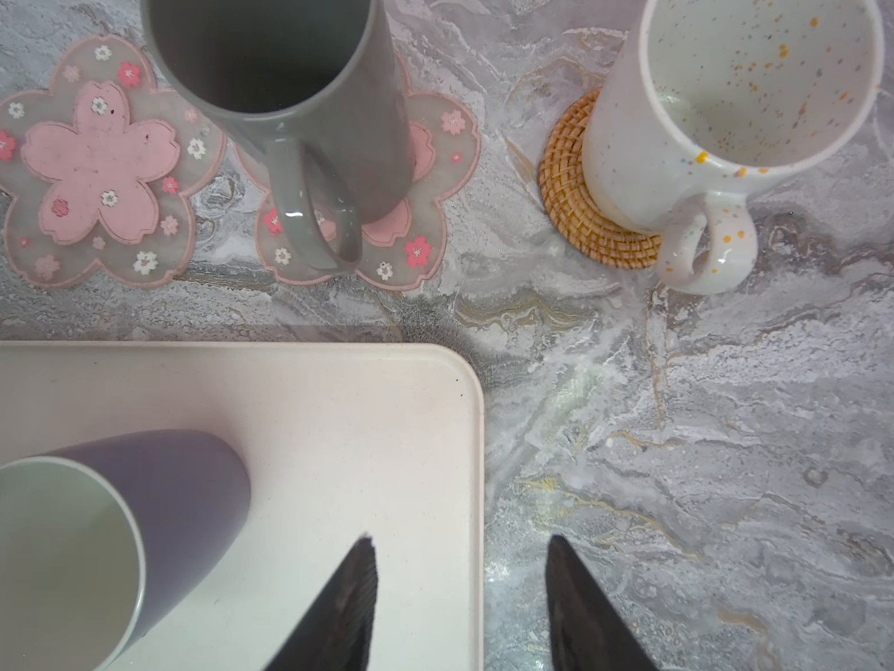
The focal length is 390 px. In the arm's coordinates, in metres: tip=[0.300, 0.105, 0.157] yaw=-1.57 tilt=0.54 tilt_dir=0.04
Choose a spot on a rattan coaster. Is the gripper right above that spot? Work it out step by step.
Rattan coaster: pixel (622, 248)
Where the gripper would land: (459, 446)
Error right in the image ≈ 0.099 m
Error up in the image ≈ 0.112 m
Image right, in the arm's axes = (cos(yaw), sin(yaw)) = (cos(-1.57), sin(-1.57)) = (0.001, -1.000)
Image up, in the arm's axes = (-sin(yaw), cos(yaw)) = (1.000, 0.001)
Move = error right * image right + error up * image up = 0.099 * (0.001, -1.000) + 0.112 * (1.000, 0.001) = (0.112, -0.099) m
Target = tip + move = (0.300, 0.105) + (0.112, -0.099) = (0.412, 0.006) m
Distance to move = sqrt(0.112^2 + (-0.099)^2) = 0.149 m
Lined up (within 0.02 m)? 0.149 >= 0.02, so no
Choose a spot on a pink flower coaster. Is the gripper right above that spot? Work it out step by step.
Pink flower coaster: pixel (100, 150)
Where the gripper would land: (459, 446)
Error right in the image ≈ -0.229 m
Error up in the image ≈ 0.173 m
Image right, in the arm's axes = (cos(yaw), sin(yaw)) = (cos(-1.57), sin(-1.57)) = (0.001, -1.000)
Image up, in the arm's axes = (-sin(yaw), cos(yaw)) = (1.000, 0.001)
Move = error right * image right + error up * image up = -0.229 * (0.001, -1.000) + 0.173 * (1.000, 0.001) = (0.173, 0.229) m
Target = tip + move = (0.300, 0.105) + (0.173, 0.229) = (0.473, 0.334) m
Distance to move = sqrt(0.173^2 + 0.229^2) = 0.287 m
Lined up (within 0.02 m)? 0.287 >= 0.02, so no
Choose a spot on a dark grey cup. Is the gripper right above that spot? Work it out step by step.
Dark grey cup: pixel (315, 128)
Where the gripper would land: (459, 446)
Error right in the image ≈ -0.050 m
Error up in the image ≈ 0.123 m
Image right, in the arm's axes = (cos(yaw), sin(yaw)) = (cos(-1.57), sin(-1.57)) = (0.001, -1.000)
Image up, in the arm's axes = (-sin(yaw), cos(yaw)) = (1.000, 0.001)
Move = error right * image right + error up * image up = -0.050 * (0.001, -1.000) + 0.123 * (1.000, 0.001) = (0.123, 0.050) m
Target = tip + move = (0.300, 0.105) + (0.123, 0.050) = (0.423, 0.155) m
Distance to move = sqrt(0.123^2 + 0.050^2) = 0.133 m
Lined up (within 0.02 m)? 0.133 >= 0.02, so no
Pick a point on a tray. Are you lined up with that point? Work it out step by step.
Tray: pixel (353, 424)
Where the gripper would land: (459, 446)
Error right in the image ≈ -0.065 m
Error up in the image ≈ 0.012 m
Image right, in the arm's axes = (cos(yaw), sin(yaw)) = (cos(-1.57), sin(-1.57)) = (0.001, -1.000)
Image up, in the arm's axes = (-sin(yaw), cos(yaw)) = (1.000, 0.001)
Move = error right * image right + error up * image up = -0.065 * (0.001, -1.000) + 0.012 * (1.000, 0.001) = (0.012, 0.065) m
Target = tip + move = (0.300, 0.105) + (0.012, 0.065) = (0.312, 0.170) m
Distance to move = sqrt(0.012^2 + 0.065^2) = 0.066 m
Lined up (within 0.02 m)? 0.066 >= 0.02, so no
